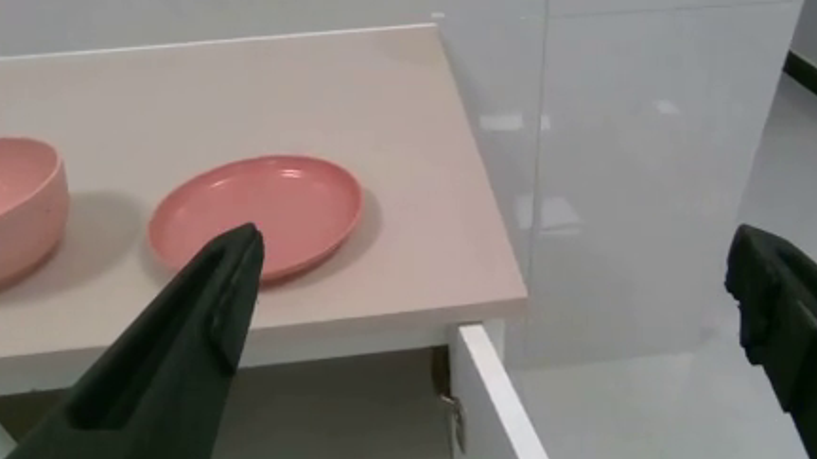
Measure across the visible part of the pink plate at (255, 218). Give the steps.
Actual size ≈ 16.8 cm
Opposite edges: (152, 218), (358, 218)
Size in pixels = 358 − 152 = 206 px
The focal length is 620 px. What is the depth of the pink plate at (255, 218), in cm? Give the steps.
Depth = focal length × actual size / size in pixels = 620 × 16.8 / 206 = 50.6 cm
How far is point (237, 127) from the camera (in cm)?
65.0
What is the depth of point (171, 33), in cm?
86.6
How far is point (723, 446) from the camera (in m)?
1.15
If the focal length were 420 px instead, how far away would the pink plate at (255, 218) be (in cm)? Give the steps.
Depth = focal length × actual size / size in pixels = 420 × 16.8 / 206 = 34.3 cm
